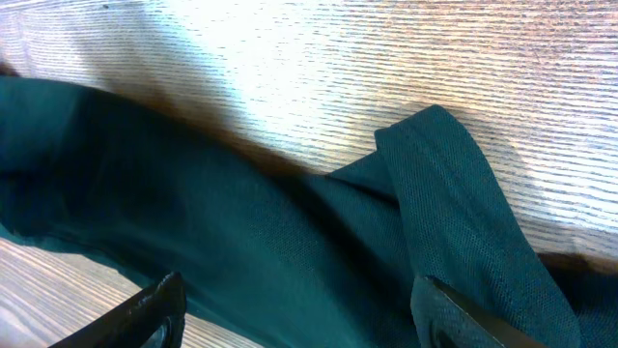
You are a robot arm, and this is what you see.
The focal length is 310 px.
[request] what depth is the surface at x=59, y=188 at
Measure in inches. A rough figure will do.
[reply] I'd say 8 inches.
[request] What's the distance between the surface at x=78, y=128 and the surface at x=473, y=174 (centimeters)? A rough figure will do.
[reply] About 23 centimeters apart.
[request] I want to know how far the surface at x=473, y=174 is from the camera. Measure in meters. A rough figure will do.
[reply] Looks like 0.12 meters.
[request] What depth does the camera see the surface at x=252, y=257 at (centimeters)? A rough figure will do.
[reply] 17 centimeters or so.
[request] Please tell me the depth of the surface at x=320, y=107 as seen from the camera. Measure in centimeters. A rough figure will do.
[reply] 16 centimeters or so.
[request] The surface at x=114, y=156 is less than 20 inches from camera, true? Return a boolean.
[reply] True
